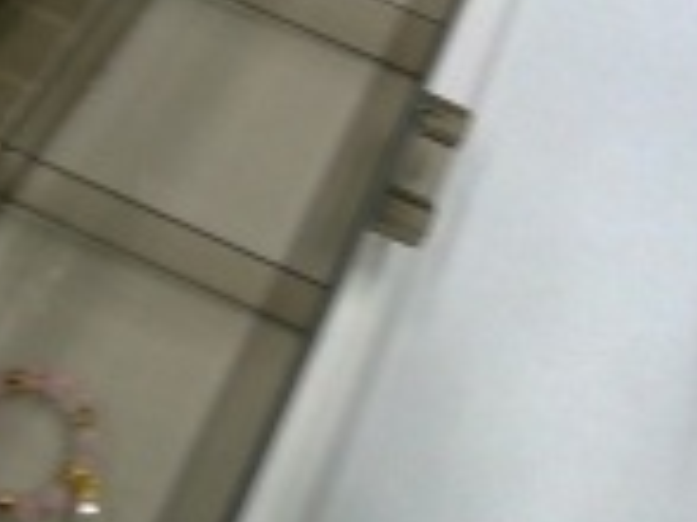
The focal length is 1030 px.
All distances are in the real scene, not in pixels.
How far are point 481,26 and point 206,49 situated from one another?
68 millimetres

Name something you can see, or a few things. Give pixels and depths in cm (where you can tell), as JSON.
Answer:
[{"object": "drawer", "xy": [225, 116], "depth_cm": 21.8}, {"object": "pink bead bracelet", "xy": [11, 448]}]

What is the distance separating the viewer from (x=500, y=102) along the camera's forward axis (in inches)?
9.25

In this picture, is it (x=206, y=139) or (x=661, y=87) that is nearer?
(x=206, y=139)

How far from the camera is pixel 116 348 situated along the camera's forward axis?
0.613ft

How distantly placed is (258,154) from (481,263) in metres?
0.05

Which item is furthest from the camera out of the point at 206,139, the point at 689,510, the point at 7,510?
the point at 206,139

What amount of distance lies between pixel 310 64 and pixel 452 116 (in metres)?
0.04

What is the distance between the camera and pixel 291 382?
0.16 m

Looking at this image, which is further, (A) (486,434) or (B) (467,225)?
(B) (467,225)

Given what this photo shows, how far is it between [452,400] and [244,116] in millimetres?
75

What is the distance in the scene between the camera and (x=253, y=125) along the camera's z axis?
21.8cm

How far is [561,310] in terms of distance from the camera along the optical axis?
0.686 feet

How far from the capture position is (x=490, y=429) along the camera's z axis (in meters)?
0.19

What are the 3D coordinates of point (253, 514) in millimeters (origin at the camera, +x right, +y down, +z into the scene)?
(-16, 43, 177)

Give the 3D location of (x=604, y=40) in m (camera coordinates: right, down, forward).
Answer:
(0.063, -0.054, 0.251)

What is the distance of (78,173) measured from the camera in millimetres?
204

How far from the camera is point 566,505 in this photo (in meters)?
0.19
